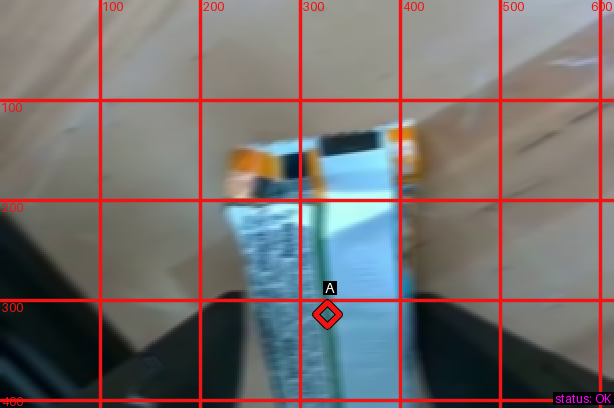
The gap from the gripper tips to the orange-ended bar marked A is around 0.6 inches.
